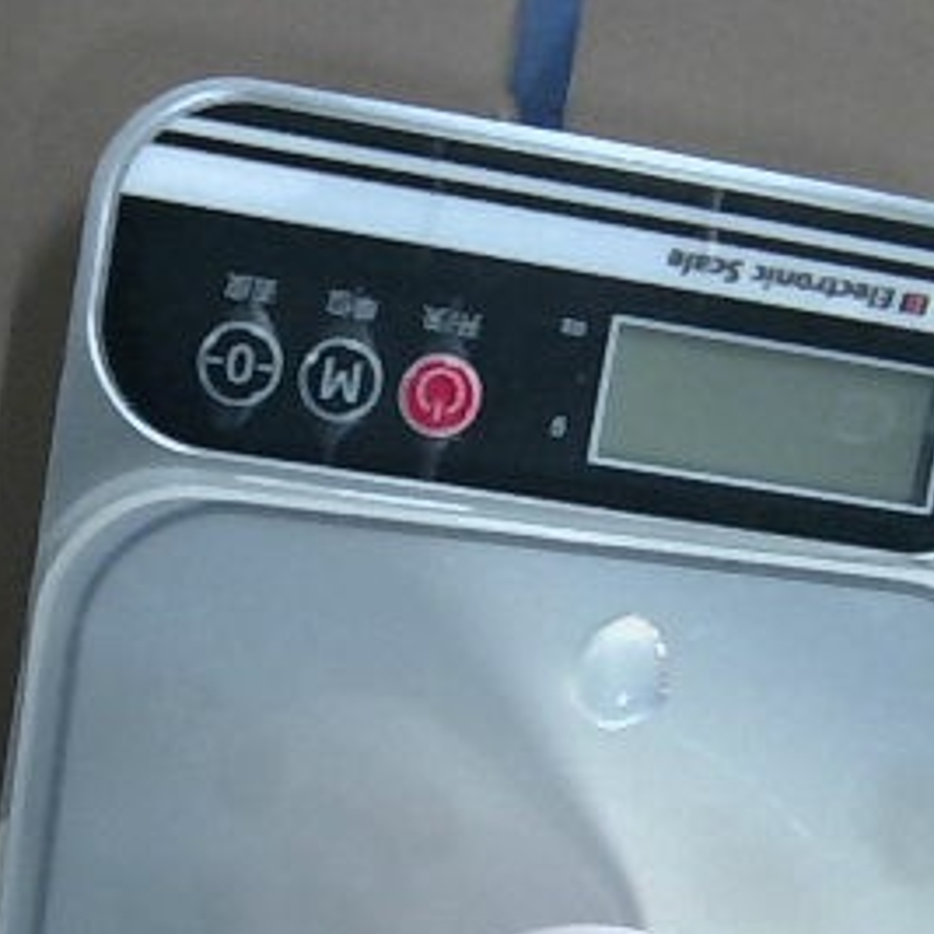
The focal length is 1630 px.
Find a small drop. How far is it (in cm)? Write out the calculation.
Position in the image: (624, 666)
Edges: (622, 617), (622, 729)
Apparent size = 729 - 617 = 112 px
True size: about 1.6 cm
Depth = focal length * true size / apparent size = 1630 * 1.6 / 112 = 23.3 cm
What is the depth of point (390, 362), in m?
0.232
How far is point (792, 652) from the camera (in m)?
0.231
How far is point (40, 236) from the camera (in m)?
0.245
